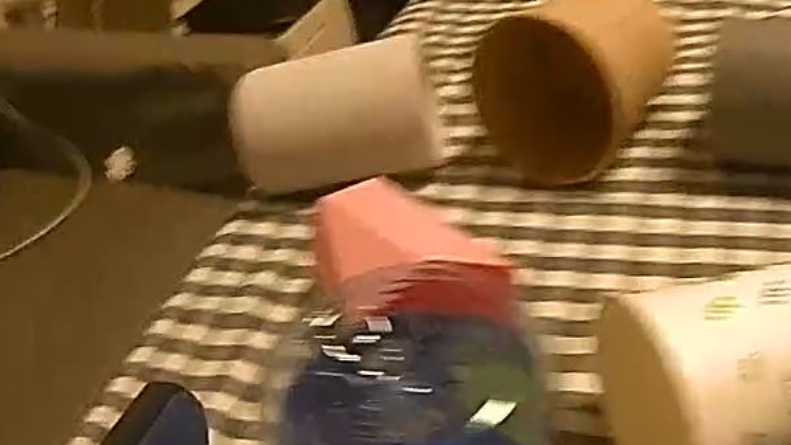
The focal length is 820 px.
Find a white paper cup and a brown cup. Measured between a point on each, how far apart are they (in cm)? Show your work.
White paper cup: pixel (714, 375), depth ≈ 21.9 cm
Brown cup: pixel (567, 76), depth ≈ 44.8 cm
Difference in the image plane ≈ 11.2 cm
Depth difference = 44.8 - 21.9 = 22.9 cm
Straight-line distance = √(difference in the image plane² + depth difference²) = √(11.2² + 22.9²) = 25.5 cm
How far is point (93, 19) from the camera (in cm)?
105.8
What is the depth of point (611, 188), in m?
0.40
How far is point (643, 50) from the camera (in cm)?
39.2
